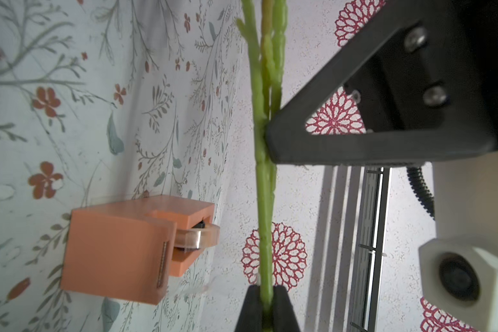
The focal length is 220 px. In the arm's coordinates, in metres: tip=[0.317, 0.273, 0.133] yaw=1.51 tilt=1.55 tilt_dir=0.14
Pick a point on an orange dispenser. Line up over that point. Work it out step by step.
Orange dispenser: at (123, 258)
Going straight down, the gripper lands at: (269, 298)
Error right in the picture ≈ -0.011 m
Error up in the picture ≈ -0.028 m, after correcting for the viewing angle (in raw pixels, the point is above the landing spot)
Picture right, in the arm's axes = (cos(yaw), sin(yaw)) = (cos(1.51), sin(1.51)) = (0.061, 0.998)
Picture up, in the arm's axes = (-sin(yaw), cos(yaw)) = (-0.998, 0.061)
Move = error right · picture right + error up · picture up = -0.011 · (0.061, 0.998) + (-0.028) · (-0.998, 0.061) = (0.027, -0.013) m
New position = tip + move = (0.317, 0.273) + (0.027, -0.013) = (0.344, 0.260) m
Length of the move = √(0.027² + (-0.013)²) = 0.030 m
Lined up to begin with (within 0.02 m)? 0.030 ≥ 0.02, so no
